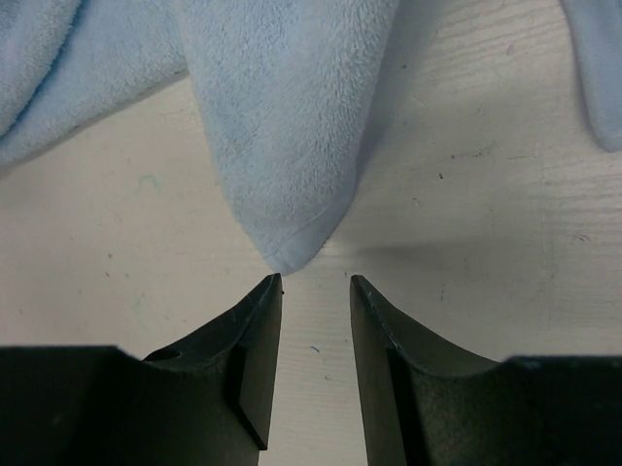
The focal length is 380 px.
> Tell me whether the light blue towel at 284,70 sits left of the fingers. (yes/no)
Yes.
> Approach-axis distance from fingertips to the light blue towel at 284,70, please. A rough figure will do.
Roughly 6 cm.
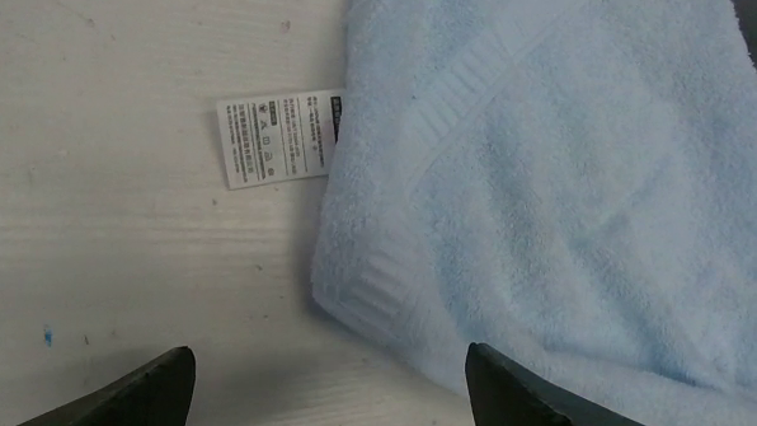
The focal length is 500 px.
> Tell me whether the white care tag at 278,137 sits left of the fingers. (yes/no)
Yes.
> Approach-axis distance from fingertips to the light blue towel at 541,197, please. A rough figure will do.
Roughly 10 cm.
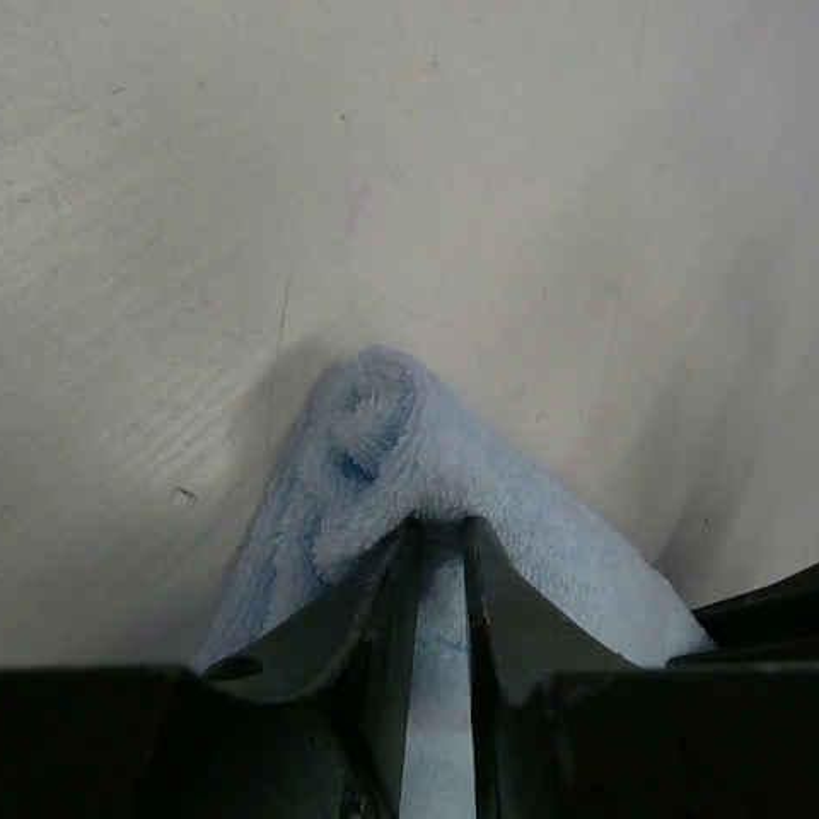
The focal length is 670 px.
> Tell me whether the blue towel at 386,447 sits left of the fingers. (yes/no)
Yes.
